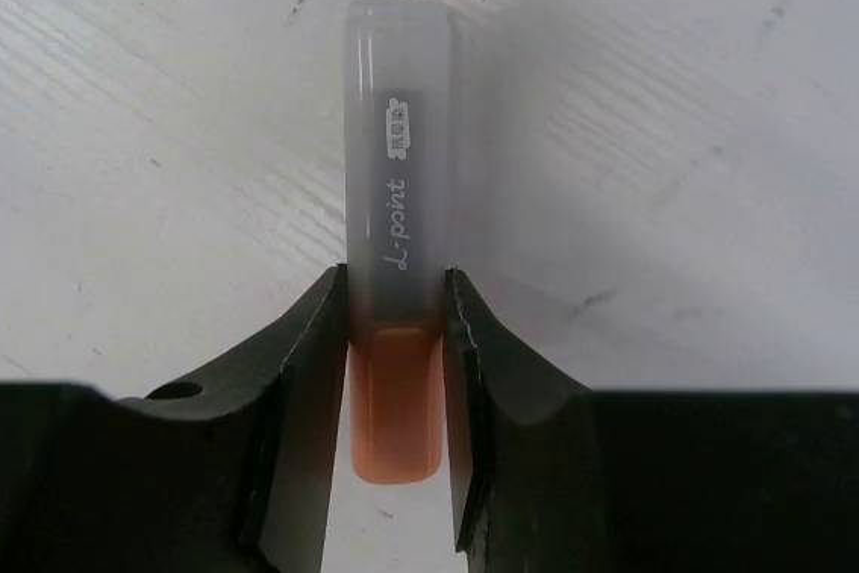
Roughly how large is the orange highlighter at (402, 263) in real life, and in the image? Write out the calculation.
Real size ≈ 11.0 cm
Opposite edges: (402, 2), (402, 482)
Size in pixels = 482 − 2 = 480 px
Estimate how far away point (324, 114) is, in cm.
14.6
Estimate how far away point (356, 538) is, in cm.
17.8
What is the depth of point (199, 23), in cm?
14.4
